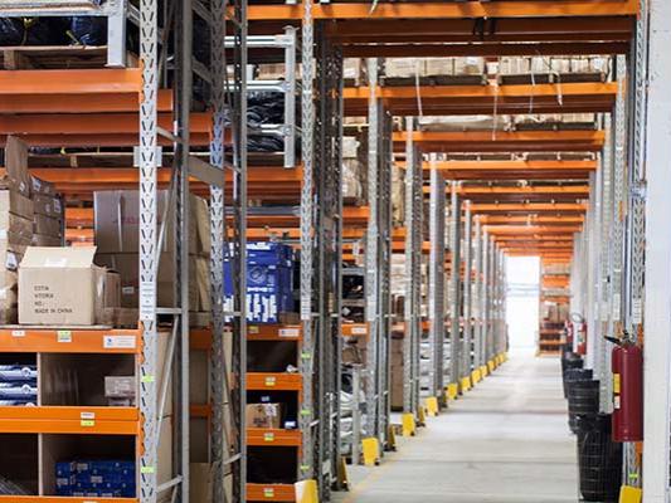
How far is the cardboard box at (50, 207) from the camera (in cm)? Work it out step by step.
Edges: (33, 204), (64, 208)
Physical span: about 20.2 cm
Apparent span = sqrt((64 - 33)^2 + (208 - 204)^2) = 31 px
Focal length: about 1260 px
Depth = focal length * physical span / apparent span = 1260 * 20.2 / 31 = 821.0 cm
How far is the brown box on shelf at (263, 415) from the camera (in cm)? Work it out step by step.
Edges: (245, 415), (281, 415)
Physical span: about 31.3 cm
Apparent span = 281 - 245 = 36 px
Depth = focal length * physical span / apparent span = 1260 * 31.3 / 36 = 1095.5 cm
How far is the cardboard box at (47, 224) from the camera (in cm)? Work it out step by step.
Edges: (33, 223), (64, 227)
Physical span: about 20.4 cm
Apparent span = sqrt((64 - 33)^2 + (227 - 223)^2) = 31 px
Depth = focal length * physical span / apparent span = 1260 * 20.4 / 31 = 829.2 cm
